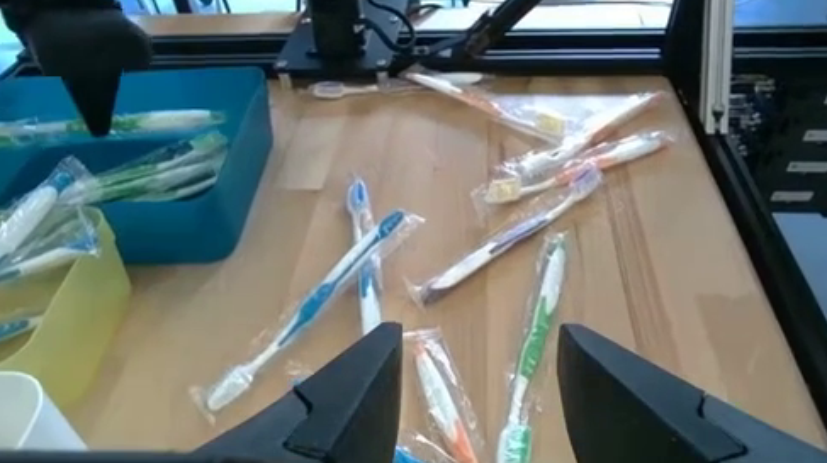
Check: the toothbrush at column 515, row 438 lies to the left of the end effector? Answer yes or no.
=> No
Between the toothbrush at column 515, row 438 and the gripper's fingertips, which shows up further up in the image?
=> The gripper's fingertips
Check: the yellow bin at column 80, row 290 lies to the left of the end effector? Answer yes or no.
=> Yes
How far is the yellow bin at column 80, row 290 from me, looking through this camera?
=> 33.2 centimeters
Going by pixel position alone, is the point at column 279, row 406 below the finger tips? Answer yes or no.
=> Yes
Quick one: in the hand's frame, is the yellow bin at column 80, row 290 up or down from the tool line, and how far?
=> Down by 8.1 centimeters
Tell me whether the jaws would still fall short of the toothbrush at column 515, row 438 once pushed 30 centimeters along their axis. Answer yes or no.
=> No
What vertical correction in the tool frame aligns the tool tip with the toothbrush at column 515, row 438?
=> Down by 14.7 centimeters
